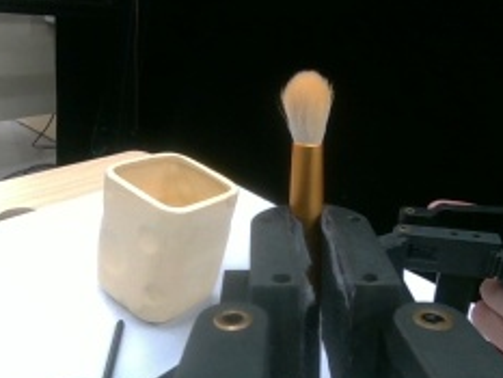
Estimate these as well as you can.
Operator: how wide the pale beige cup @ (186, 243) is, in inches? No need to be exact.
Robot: Approximately 4 inches.
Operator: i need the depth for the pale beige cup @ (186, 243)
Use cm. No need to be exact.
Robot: The camera is 34 centimeters from the pale beige cup @ (186, 243).
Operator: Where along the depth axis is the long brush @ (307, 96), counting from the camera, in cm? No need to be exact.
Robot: I'd say 9 centimeters.
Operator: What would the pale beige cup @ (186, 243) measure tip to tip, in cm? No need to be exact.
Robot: 14 centimeters.
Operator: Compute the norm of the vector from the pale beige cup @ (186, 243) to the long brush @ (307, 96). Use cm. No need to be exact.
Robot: roughly 26 centimeters
